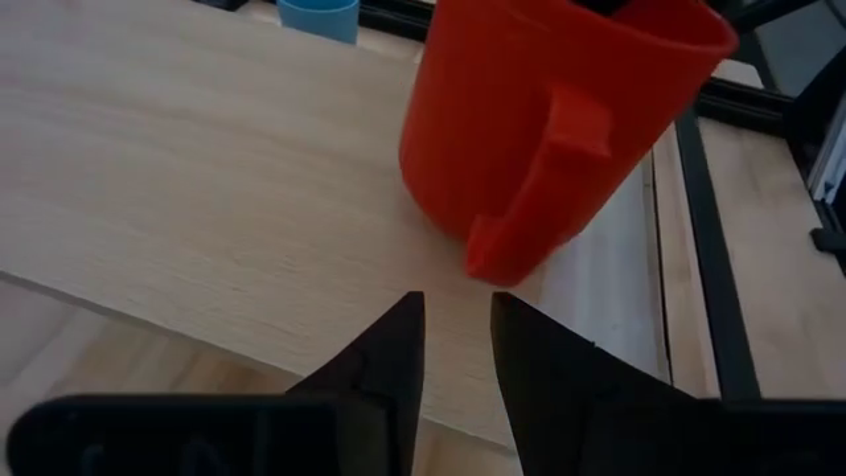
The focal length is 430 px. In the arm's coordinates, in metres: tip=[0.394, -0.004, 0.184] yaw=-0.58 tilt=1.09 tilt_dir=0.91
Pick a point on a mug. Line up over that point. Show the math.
Mug: at (557, 85)
Going straight down, the gripper lands at: (438, 389)
Error right in the picture ≈ 0.018 m
Error up in the picture ≈ 0.043 m
Picture right, in the arm's axes = (cos(yaw), sin(yaw)) = (cos(-0.58), sin(-0.58)) = (0.836, -0.548)
Picture up, in the arm's axes = (-sin(yaw), cos(yaw)) = (0.548, 0.836)
Move = error right × picture right + error up × picture up = 0.018 × (0.836, -0.548) + 0.043 × (0.548, 0.836) = (0.039, 0.026) m
New position = tip + move = (0.394, -0.004) + (0.039, 0.026) = (0.433, 0.022) m
Length of the move = √(0.039² + 0.026²) = 0.047 m
Lined up before moving (within 0.02 m)? 0.047 ≥ 0.02, so no
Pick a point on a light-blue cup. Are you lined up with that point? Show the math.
Light-blue cup: at (336, 27)
Going straight down, the gripper lands at: (438, 389)
Error right in the picture ≈ -0.082 m
Error up in the picture ≈ 0.349 m
Picture right, in the arm's axes = (cos(yaw), sin(yaw)) = (cos(-0.58), sin(-0.58)) = (0.836, -0.548)
Picture up, in the arm's axes = (-sin(yaw), cos(yaw)) = (0.548, 0.836)
Move = error right × picture right + error up × picture up = -0.082 × (0.836, -0.548) + 0.349 × (0.548, 0.836) = (0.123, 0.337) m
New position = tip + move = (0.394, -0.004) + (0.123, 0.337) = (0.517, 0.333) m
Length of the move = √(0.123² + 0.337²) = 0.359 m
Lined up (within 0.02 m)? 0.359 ≥ 0.02, so no
